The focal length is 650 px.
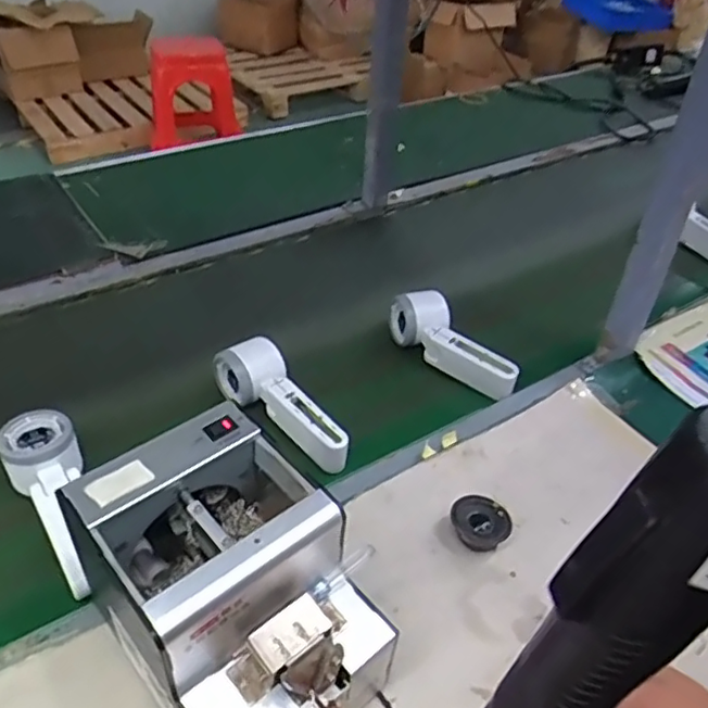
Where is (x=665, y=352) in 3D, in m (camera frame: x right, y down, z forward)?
(0.367, -0.002, 0.772)

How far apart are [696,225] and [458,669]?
0.787 meters

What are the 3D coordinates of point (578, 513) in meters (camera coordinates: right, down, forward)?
(0.200, 0.142, 0.583)

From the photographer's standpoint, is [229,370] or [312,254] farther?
[312,254]

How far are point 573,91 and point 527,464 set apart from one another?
4.533 feet

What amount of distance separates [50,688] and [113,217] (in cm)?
76.0

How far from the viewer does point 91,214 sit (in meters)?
1.026

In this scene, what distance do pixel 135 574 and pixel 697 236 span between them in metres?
0.915

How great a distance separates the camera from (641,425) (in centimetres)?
68.9

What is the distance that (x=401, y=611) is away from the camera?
1.641 ft

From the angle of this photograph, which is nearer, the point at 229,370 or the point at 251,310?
the point at 229,370

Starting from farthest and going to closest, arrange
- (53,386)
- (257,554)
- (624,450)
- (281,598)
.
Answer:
(53,386), (624,450), (281,598), (257,554)

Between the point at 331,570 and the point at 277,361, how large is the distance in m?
0.277

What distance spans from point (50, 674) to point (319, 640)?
0.202m

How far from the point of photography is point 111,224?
3.377 ft

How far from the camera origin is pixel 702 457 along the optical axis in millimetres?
165

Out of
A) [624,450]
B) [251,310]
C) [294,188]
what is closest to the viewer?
[624,450]

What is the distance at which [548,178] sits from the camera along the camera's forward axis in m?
1.206

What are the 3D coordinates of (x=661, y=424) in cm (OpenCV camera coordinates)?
(32.5, 7.4, 68.9)

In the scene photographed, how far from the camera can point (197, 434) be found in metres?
0.427

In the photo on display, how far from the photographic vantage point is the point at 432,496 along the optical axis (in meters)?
0.585

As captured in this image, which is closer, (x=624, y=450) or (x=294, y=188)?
(x=624, y=450)

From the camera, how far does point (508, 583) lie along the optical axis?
0.529 m
